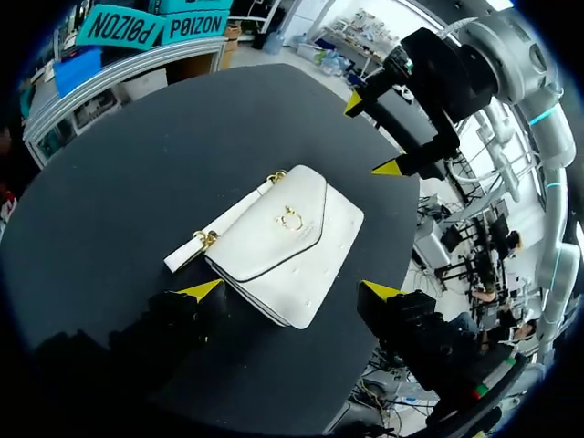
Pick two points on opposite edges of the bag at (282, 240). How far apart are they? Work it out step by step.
Real span ≈ 17.4 cm
Edge pixels: (225, 212), (339, 269)
Span in pixels = √((339 − 225)² + (269 − 212)²) = 127 px
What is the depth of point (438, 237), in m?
1.47
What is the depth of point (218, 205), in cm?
26.5
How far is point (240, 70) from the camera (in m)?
0.45
